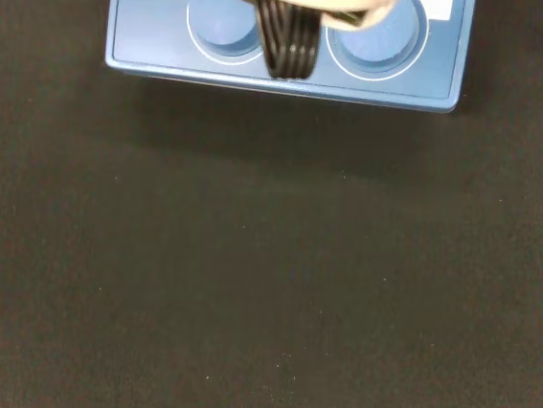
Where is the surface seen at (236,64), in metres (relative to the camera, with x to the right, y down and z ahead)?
(-0.015, -0.060, 0.254)

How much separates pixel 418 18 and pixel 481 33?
0.06 m

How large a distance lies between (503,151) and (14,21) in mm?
257

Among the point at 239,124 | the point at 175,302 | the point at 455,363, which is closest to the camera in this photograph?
the point at 455,363

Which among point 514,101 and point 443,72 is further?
point 514,101

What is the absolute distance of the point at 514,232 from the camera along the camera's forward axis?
0.25 m

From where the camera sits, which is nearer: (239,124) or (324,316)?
(324,316)

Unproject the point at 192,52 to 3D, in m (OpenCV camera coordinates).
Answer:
(-0.034, -0.067, 0.258)

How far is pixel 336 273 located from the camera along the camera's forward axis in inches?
9.93

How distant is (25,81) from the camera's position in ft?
1.00

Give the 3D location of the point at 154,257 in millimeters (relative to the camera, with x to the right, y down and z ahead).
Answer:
(-53, 24, 265)

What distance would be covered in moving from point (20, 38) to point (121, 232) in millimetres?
125

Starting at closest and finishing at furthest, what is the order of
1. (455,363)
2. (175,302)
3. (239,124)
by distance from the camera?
(455,363) → (175,302) → (239,124)

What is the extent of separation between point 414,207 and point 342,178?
34 mm

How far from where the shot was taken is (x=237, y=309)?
25.3 centimetres

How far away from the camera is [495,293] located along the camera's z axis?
241mm

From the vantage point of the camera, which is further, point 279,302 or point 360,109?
point 360,109

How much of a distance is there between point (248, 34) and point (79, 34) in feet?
0.37

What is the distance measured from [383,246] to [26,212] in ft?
0.55

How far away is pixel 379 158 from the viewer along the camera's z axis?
26.6 centimetres

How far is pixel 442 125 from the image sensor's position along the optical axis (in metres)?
0.27

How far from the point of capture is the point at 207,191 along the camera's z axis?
0.27 meters

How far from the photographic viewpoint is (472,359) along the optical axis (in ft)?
0.77
